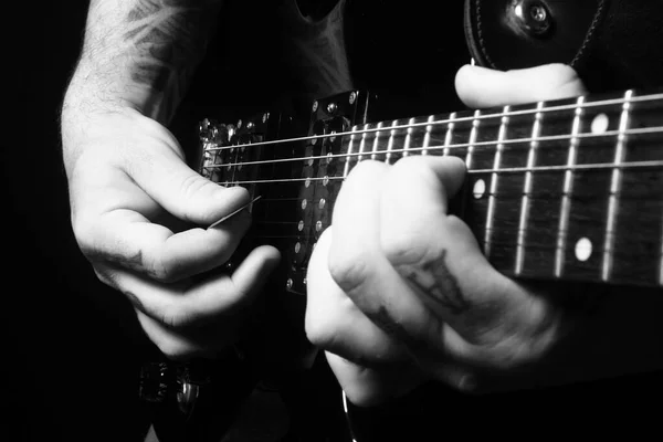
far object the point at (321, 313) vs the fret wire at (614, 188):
The point at (321, 313).
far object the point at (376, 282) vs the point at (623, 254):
The point at (376, 282).
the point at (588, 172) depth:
22.9 cm.
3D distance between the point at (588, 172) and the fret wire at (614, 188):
1.0 cm.
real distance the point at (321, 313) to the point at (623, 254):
10.7 cm.
